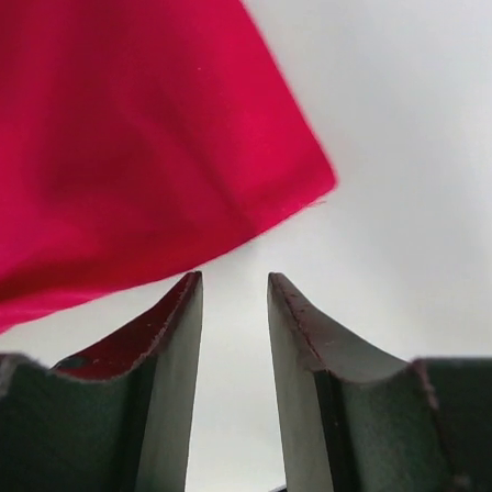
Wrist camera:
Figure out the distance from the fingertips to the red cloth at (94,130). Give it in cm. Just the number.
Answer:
6.7
